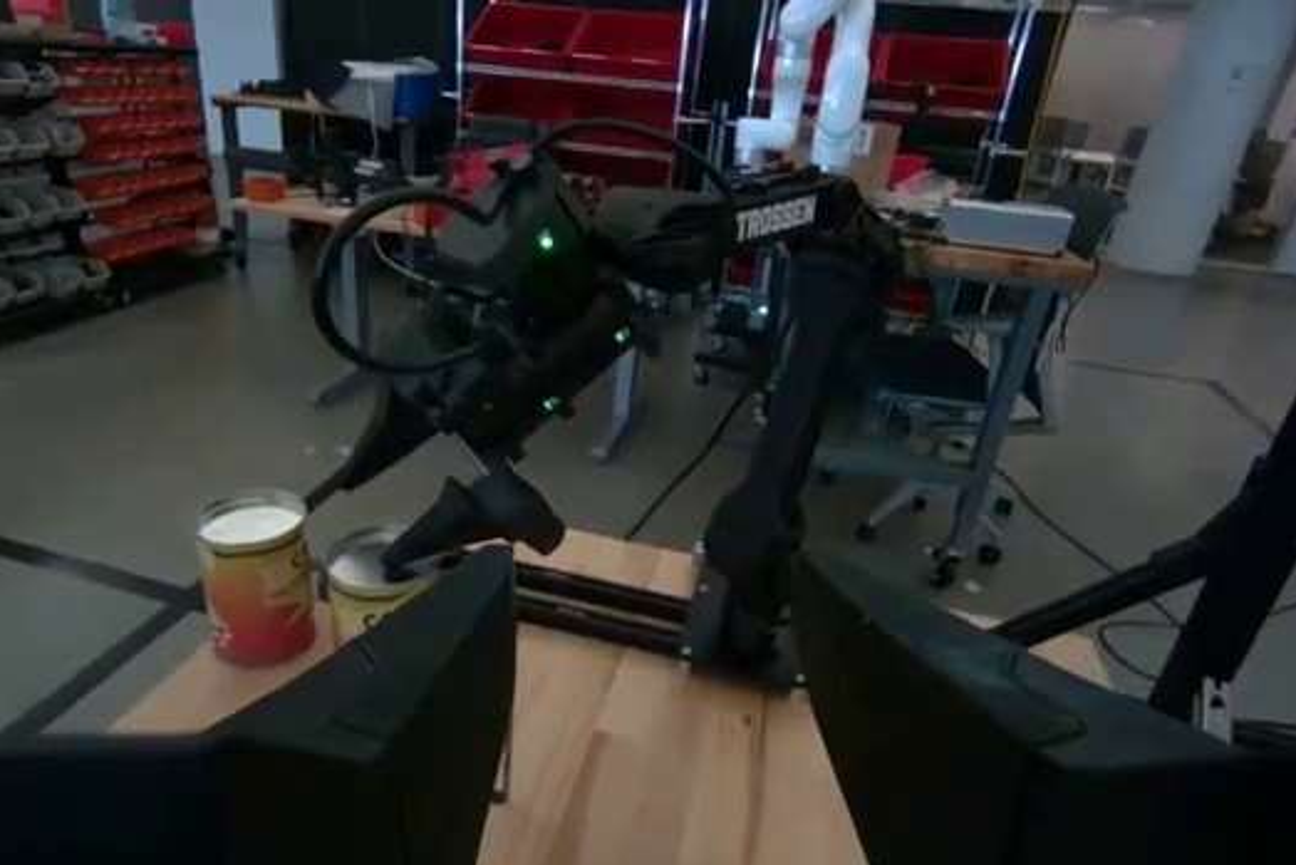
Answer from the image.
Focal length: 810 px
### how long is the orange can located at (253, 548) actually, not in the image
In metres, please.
It comes to about 0.113m.

